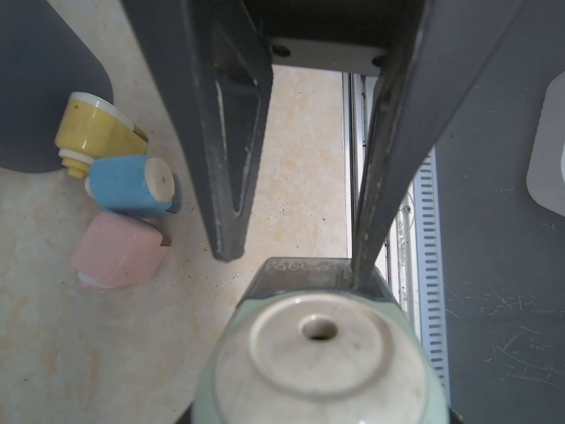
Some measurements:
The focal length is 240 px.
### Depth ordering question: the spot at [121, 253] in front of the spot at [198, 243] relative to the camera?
Yes

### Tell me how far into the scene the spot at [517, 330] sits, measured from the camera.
30.9 centimetres

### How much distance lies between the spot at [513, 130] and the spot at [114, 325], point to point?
65.6 centimetres

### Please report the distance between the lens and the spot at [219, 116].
6.5 centimetres

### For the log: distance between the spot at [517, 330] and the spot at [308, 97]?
45.7 centimetres

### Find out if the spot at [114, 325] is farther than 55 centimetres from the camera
No

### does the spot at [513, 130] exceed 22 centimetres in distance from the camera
Yes

